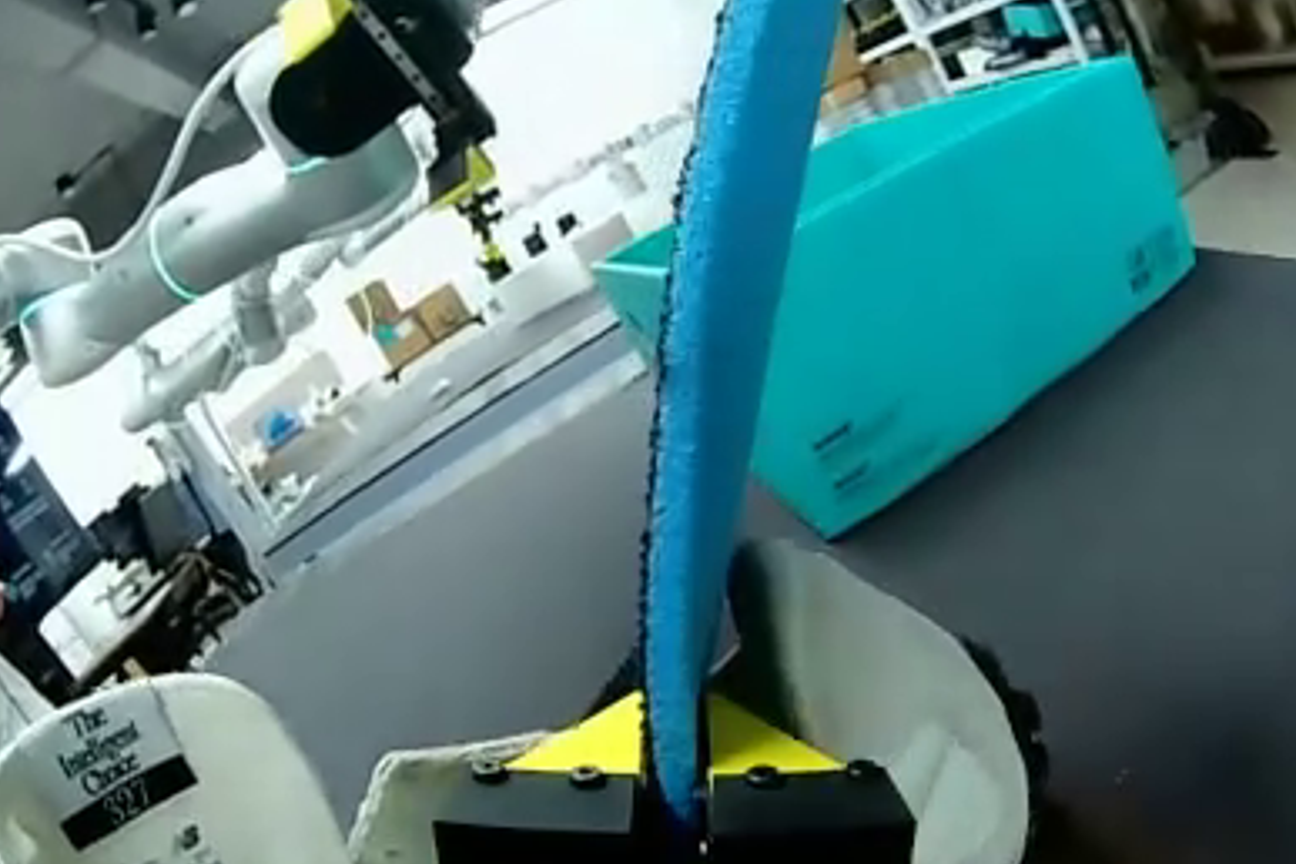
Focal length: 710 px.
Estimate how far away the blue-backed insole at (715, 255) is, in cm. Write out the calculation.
True size ≈ 1.1 cm
Edges: (675, 248), (780, 267)
Size in the image = √((780 − 675)² + (267 − 248)²) = 107 px
Distance = focal length × true size / size in the image = 710 × 1.1 / 107 = 7.3 cm
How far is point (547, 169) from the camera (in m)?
4.35
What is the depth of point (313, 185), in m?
0.48
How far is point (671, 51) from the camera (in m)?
4.33
